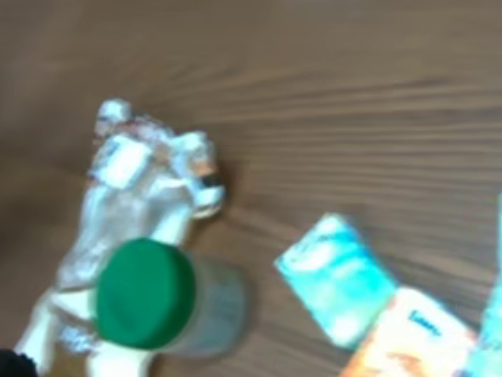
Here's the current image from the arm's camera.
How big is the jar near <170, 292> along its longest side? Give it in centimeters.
9.6 cm

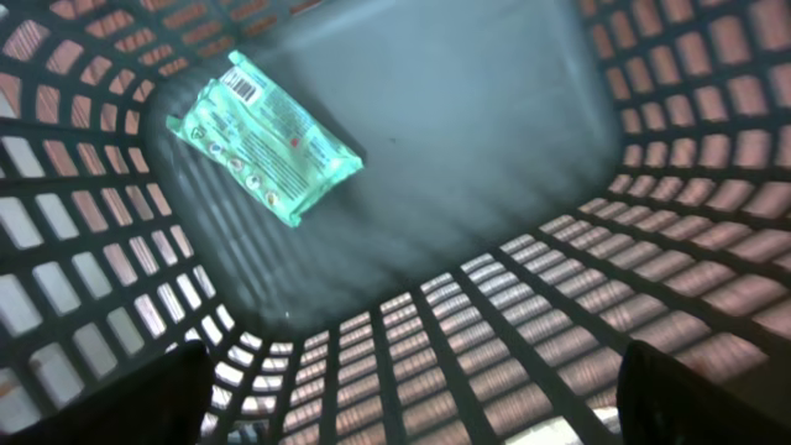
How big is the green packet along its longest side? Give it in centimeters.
12.1 cm

